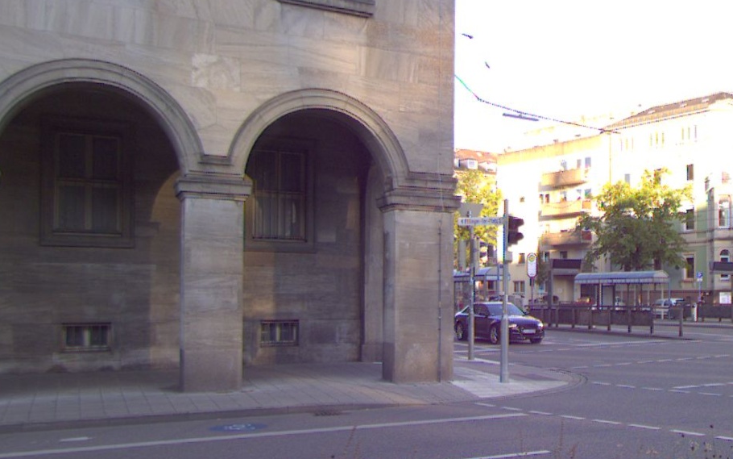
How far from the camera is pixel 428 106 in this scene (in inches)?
606

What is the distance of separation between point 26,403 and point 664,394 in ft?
31.3

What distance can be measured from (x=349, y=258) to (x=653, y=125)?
176 ft

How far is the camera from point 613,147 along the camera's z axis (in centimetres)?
6876

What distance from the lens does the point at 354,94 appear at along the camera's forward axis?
49.1 ft

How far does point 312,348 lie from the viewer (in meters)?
17.9

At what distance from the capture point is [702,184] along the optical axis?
198 ft

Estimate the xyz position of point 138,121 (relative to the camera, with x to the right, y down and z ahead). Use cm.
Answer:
(-436, -202, 1712)

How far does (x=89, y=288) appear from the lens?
1667 cm

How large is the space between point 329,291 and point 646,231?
45155 mm

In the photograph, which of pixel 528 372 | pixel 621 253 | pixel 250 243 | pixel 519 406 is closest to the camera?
pixel 519 406

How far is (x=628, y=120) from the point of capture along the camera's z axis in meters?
67.2

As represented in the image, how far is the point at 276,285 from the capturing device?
17.8m

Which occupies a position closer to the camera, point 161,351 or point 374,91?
point 374,91

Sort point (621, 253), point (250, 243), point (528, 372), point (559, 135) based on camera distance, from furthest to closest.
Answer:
1. point (559, 135)
2. point (621, 253)
3. point (250, 243)
4. point (528, 372)

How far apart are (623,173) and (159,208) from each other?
60.7 m

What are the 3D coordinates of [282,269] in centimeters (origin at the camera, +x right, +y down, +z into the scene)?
(-174, 83, 1785)

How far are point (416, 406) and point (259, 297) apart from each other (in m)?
6.73

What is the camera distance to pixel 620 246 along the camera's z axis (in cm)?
5813

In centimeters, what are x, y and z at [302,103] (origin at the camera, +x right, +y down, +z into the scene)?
(-107, -215, 1486)

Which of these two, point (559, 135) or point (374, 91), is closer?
point (374, 91)

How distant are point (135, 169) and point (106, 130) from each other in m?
0.90

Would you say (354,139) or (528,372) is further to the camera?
(354,139)
